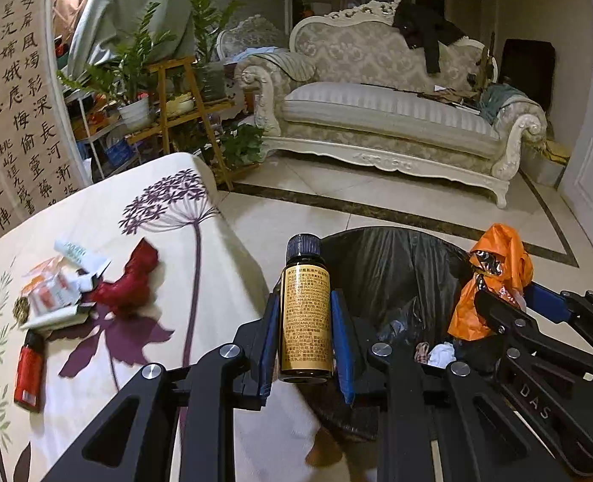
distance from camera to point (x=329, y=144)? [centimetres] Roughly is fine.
Point (x=329, y=144) sits about 143 centimetres away.

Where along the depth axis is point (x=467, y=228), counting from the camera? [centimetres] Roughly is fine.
Its depth is about 114 centimetres.

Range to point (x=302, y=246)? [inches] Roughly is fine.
I'd say 5 inches.

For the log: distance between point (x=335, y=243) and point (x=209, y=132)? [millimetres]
They're about 1084 millimetres apart.

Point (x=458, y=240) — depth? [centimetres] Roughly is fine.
Depth: 108 centimetres.

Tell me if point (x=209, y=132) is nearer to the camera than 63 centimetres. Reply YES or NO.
NO

